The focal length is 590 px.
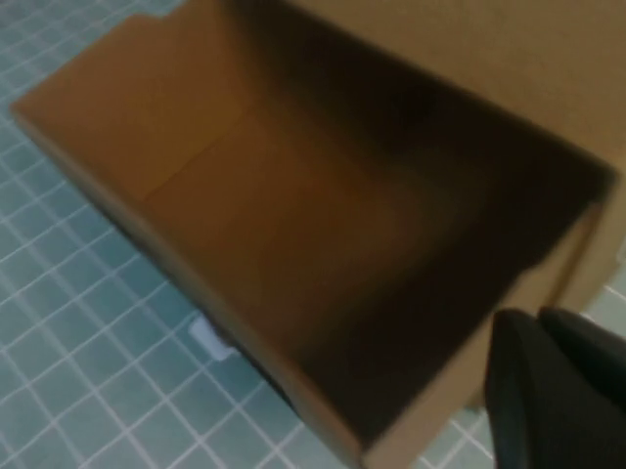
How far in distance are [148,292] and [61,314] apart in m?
0.078

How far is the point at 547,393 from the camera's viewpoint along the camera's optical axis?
66 millimetres

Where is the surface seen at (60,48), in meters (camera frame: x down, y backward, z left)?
(-0.237, -0.732, 0.301)

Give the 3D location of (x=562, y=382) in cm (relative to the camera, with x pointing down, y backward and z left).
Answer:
(1.7, -7.2, -3.1)

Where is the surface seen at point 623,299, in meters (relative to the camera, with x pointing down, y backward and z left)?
(0.050, -0.513, -0.273)

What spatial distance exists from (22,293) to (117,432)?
0.176 meters

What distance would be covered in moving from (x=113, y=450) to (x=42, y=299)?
0.553ft

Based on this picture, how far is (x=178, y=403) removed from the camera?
478 millimetres

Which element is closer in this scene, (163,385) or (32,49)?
(163,385)

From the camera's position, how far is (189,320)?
20.55 inches

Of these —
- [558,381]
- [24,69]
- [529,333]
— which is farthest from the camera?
[24,69]

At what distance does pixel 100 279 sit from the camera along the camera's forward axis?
0.555 metres

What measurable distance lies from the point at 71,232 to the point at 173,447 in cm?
25.3

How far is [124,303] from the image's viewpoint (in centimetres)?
53.8

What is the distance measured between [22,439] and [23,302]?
13.2 cm

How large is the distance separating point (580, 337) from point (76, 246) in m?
0.556

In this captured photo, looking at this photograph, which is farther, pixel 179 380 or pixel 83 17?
pixel 83 17

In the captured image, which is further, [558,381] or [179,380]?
[179,380]

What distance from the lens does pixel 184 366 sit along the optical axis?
49.7 centimetres

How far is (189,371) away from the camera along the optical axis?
1.622ft

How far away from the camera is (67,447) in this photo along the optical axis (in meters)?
0.461

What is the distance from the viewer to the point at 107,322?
1.729ft

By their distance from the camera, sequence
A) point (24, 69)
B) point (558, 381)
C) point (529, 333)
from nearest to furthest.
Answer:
1. point (558, 381)
2. point (529, 333)
3. point (24, 69)
